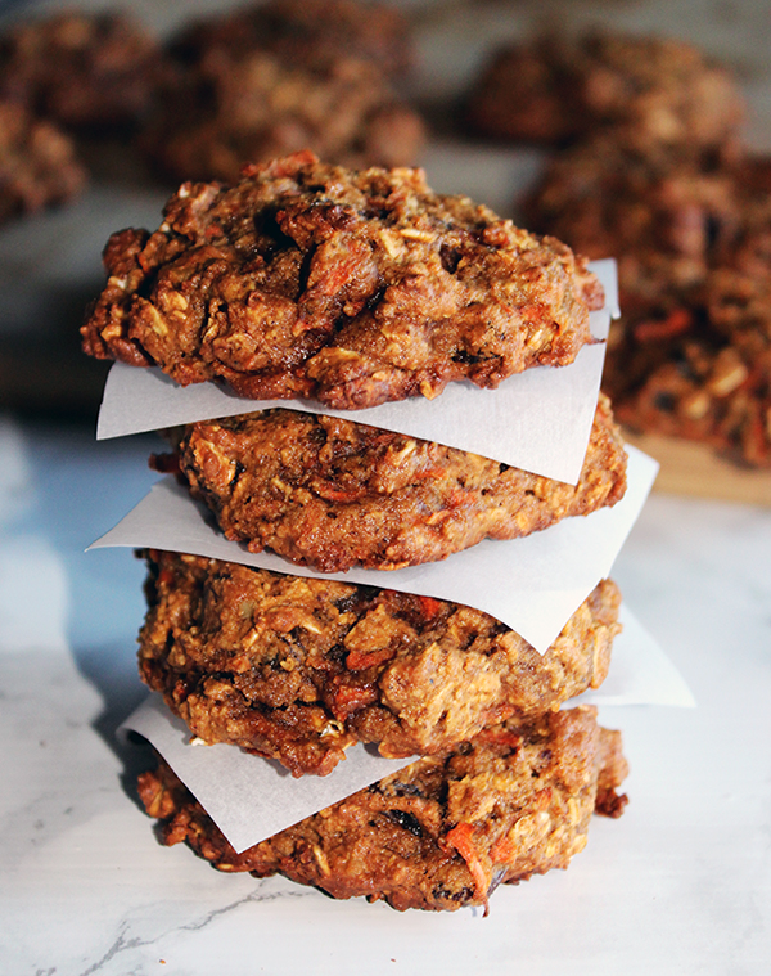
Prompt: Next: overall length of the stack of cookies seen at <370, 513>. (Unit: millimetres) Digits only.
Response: 117

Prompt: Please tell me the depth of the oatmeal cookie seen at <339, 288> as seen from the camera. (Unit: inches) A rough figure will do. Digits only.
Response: 9

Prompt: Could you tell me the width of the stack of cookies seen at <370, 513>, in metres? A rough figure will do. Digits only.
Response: 0.07

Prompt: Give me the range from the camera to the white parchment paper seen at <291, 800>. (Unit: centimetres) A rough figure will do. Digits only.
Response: 25

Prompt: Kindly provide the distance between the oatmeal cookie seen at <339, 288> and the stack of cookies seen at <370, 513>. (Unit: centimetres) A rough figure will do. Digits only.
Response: 3

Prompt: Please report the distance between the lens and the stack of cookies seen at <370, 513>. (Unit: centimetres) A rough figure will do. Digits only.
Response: 23

